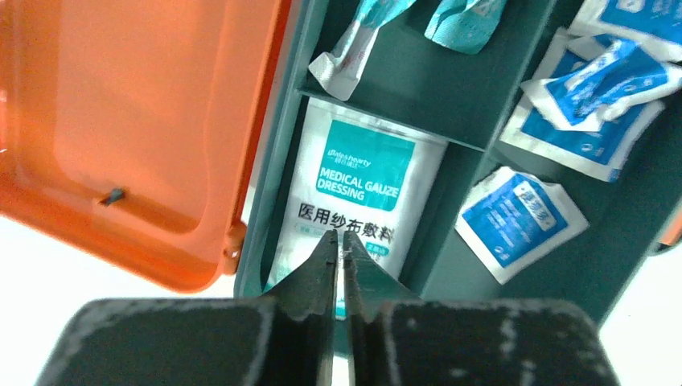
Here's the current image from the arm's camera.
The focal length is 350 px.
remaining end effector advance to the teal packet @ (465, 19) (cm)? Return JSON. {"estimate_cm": 5.1}
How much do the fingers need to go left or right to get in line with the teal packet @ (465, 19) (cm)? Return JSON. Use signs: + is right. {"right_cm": 4.7}
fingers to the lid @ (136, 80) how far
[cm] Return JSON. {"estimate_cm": 12.6}
